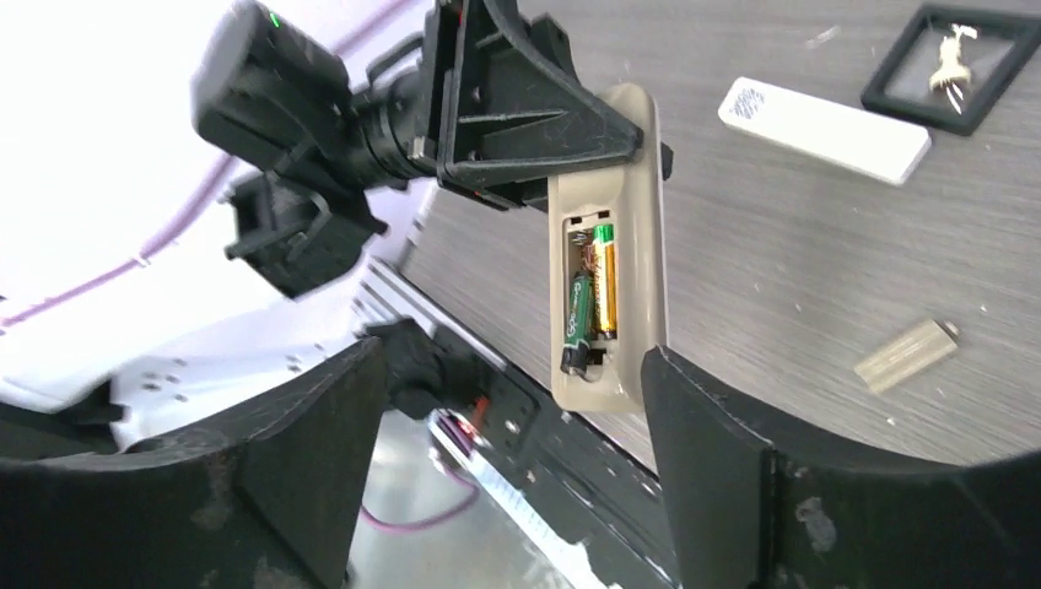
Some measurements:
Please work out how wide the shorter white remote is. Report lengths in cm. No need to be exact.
4
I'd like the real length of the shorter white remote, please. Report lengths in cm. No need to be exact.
15
